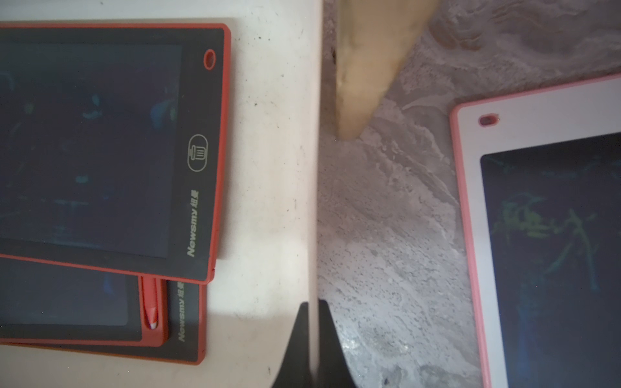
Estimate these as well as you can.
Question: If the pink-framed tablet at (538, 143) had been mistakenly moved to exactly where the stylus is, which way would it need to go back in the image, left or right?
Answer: Right.

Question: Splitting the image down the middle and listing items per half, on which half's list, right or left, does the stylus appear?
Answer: Left.

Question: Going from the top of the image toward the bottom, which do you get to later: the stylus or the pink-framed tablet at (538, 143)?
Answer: The stylus.

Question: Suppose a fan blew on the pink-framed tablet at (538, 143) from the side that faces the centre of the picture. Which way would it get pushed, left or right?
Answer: Right.

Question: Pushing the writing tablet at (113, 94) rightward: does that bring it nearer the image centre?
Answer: Yes.

